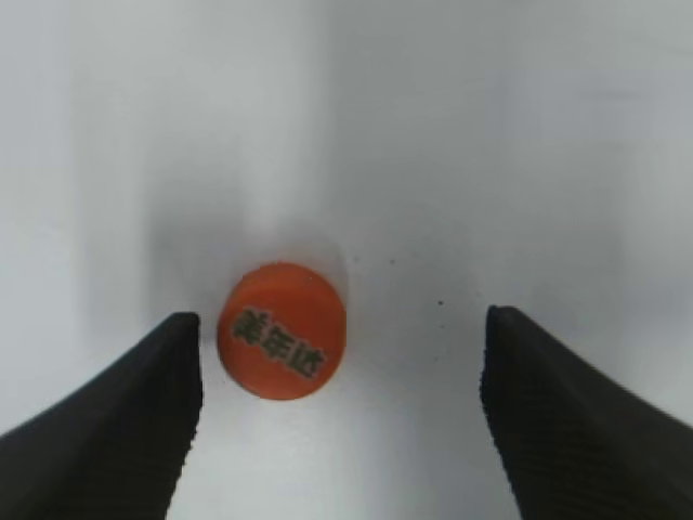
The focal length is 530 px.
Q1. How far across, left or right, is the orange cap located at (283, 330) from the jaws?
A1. left by 1.2 cm

